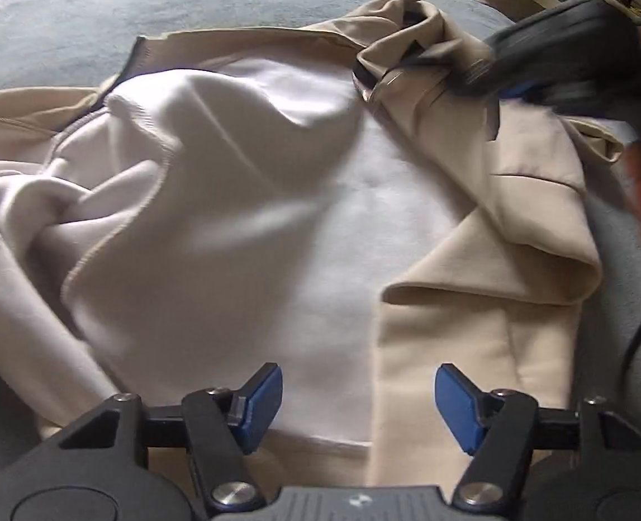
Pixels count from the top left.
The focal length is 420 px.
<question>Range to the point at x=376, y=253? Reply in plain English.</question>
<answer>25.4 cm from the camera.</answer>
<question>Work out whether the point at x=53, y=48 or the point at x=243, y=244 is the more distant one. Reply in plain English.</question>
<answer>That's the point at x=53, y=48.</answer>
<question>Does the point at x=331, y=145 or the point at x=505, y=91 sit farther from the camera? Reply in plain English.</question>
<answer>The point at x=331, y=145 is deeper.</answer>
<question>is the camera less than 24 cm away from the point at x=108, y=247
Yes or no?</question>
<answer>yes</answer>
<question>depth of the point at x=71, y=191
Reply in plain English.</question>
<answer>I'd say 15.4 cm.</answer>
